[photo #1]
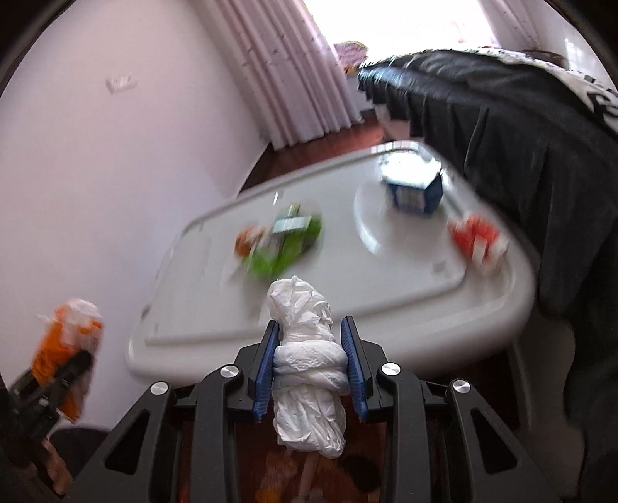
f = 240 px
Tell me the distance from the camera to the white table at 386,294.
9.4 inches
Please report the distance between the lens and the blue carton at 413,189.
10.6 inches
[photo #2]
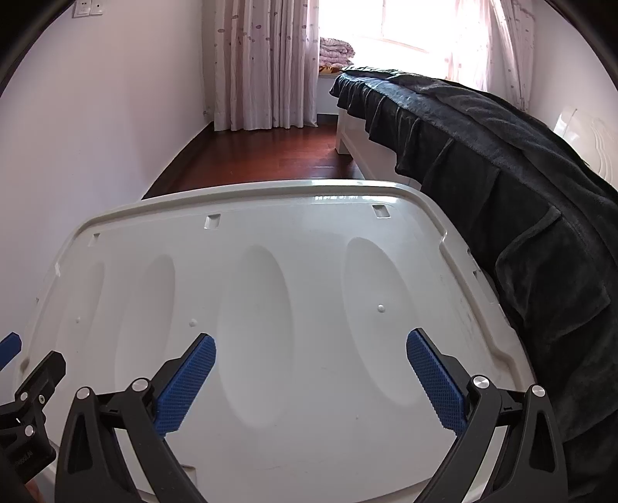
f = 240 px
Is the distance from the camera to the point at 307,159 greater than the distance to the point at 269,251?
Yes
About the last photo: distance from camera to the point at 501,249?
9.6 inches
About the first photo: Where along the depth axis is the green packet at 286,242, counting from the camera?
13.2 inches
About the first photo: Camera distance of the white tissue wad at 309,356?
3.7 inches
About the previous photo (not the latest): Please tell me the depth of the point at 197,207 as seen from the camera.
40.1 inches
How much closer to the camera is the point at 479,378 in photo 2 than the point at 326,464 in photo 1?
12.4 inches
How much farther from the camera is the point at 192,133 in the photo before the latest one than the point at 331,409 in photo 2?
33.7 inches
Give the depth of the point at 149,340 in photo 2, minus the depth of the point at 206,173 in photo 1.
-36.4 inches
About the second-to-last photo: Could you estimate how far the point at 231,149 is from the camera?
54.3 inches
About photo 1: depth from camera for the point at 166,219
32.4 inches
